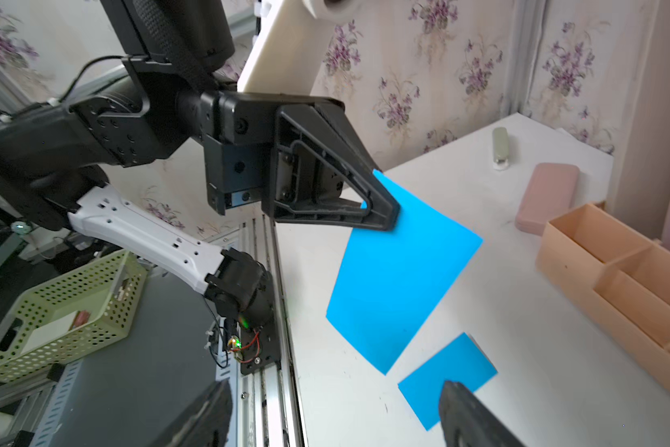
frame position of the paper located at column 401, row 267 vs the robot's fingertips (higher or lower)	higher
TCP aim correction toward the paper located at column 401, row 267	0.037 metres right, then 0.012 metres up
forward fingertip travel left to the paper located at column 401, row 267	0.062 metres
